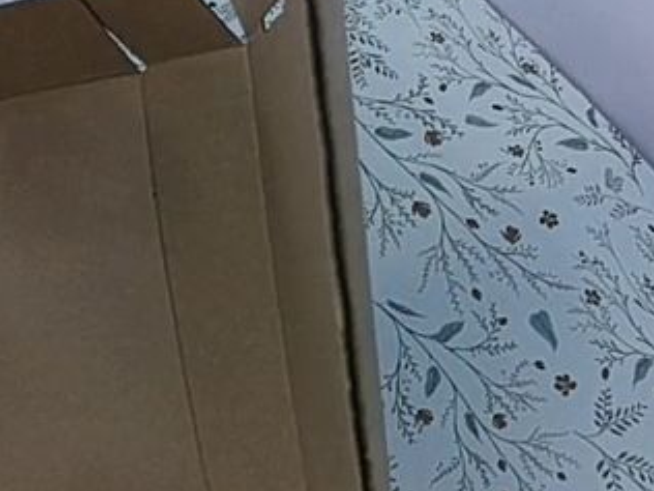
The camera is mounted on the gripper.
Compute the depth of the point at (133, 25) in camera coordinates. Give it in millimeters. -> Somewhere near 247 mm.
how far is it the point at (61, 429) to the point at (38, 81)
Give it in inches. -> Best guess: 5.8 in.
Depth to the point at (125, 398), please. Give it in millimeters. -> I'd estimate 291 mm.
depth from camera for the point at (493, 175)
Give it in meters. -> It's roughly 0.571 m from the lens.
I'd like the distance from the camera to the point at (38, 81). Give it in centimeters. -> About 25.7 cm from the camera.
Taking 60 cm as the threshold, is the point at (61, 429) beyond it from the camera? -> No.
